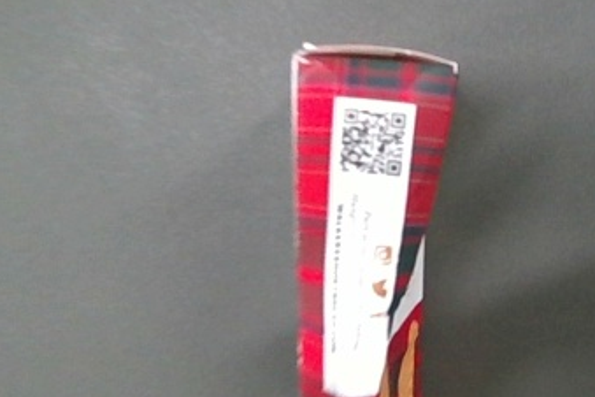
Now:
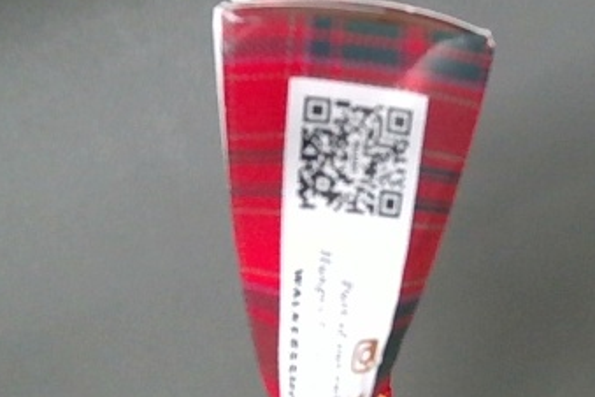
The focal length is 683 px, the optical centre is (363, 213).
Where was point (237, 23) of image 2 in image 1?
moved
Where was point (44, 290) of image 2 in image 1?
out of view
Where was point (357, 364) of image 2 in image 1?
moved
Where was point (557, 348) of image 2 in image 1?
out of view
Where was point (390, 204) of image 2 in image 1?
moved
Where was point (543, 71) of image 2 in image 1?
out of view
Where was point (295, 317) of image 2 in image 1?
moved
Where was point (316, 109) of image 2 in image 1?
moved
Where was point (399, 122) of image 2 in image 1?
moved
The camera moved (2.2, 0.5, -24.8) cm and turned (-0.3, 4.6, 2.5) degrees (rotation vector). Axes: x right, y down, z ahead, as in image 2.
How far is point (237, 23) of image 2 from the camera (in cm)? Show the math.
Match in image 1: it moved, so can't triangulate
Estimated depth ≈ 9.4 cm
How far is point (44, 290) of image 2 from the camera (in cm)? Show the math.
Match in image 1: out of view, so can't triangulate
Estimated depth ≈ 51.2 cm
